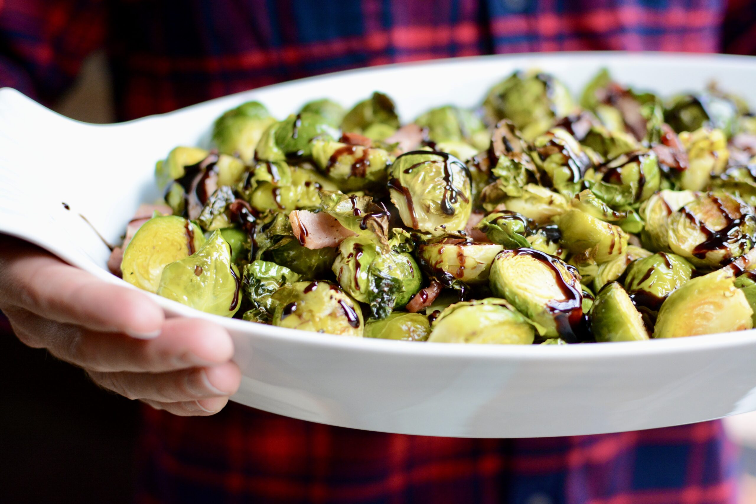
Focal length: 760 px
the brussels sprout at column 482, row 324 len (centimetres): 3.2
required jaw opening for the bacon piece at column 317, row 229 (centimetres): 1.4
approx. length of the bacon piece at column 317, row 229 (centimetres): 2.4
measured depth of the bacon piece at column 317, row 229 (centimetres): 27.3
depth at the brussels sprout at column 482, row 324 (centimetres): 24.4
